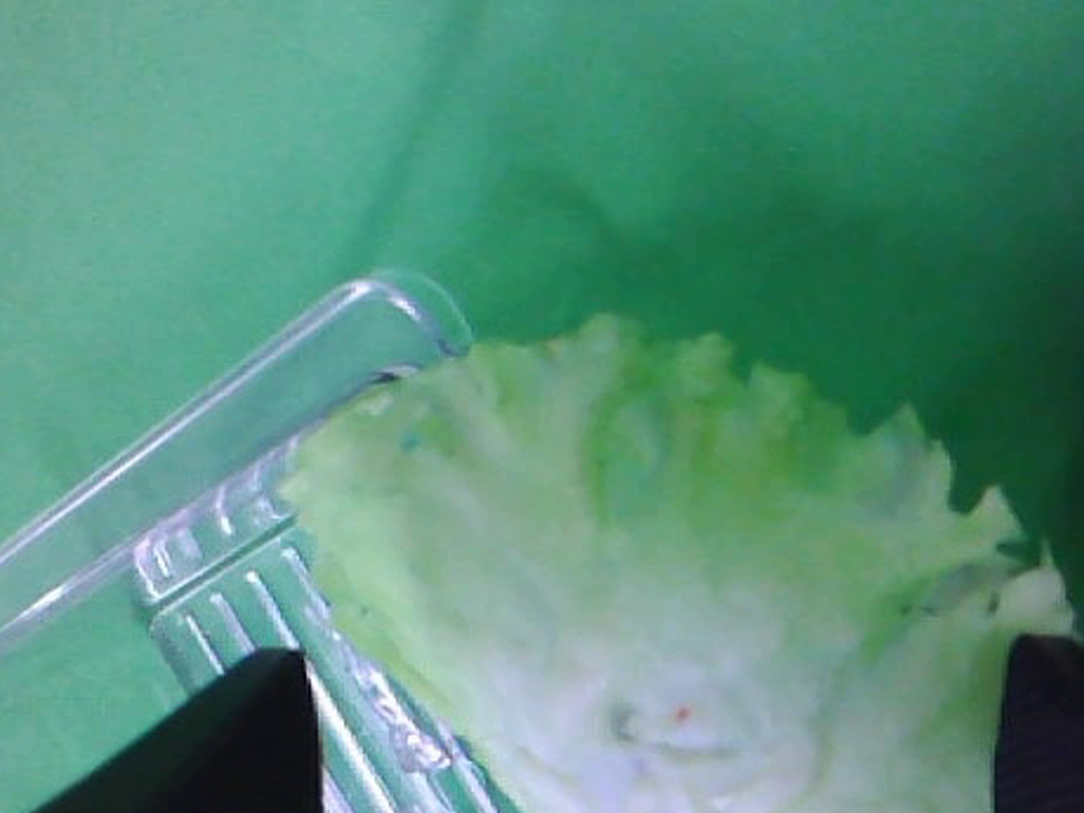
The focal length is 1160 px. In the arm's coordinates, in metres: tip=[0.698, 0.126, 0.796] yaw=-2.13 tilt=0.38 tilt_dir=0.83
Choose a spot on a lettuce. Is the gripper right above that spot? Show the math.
Lettuce: at (611, 519)
Spot straight below the gripper: (688, 675)
Gap right in the picture ≈ -0.009 m
Gap up in the picture ≈ 0.017 m
Picture right, in the arm's axes = (cos(yaw), sin(yaw)) = (cos(-2.13), sin(-2.13)) = (-0.531, -0.848)
Picture up, in the arm's axes = (-sin(yaw), cos(yaw)) = (0.848, -0.531)
Move = gap right · picture right + gap up · picture up = -0.009 · (-0.531, -0.848) + 0.017 · (0.848, -0.531) = (0.019, -0.001) m
Target = tip + move = (0.698, 0.126) + (0.019, -0.001) = (0.717, 0.125) m
Length of the move = √(0.019² + (-0.001)²) = 0.019 m
Lined up (within 0.02 m)? 0.019 < 0.02, so yes
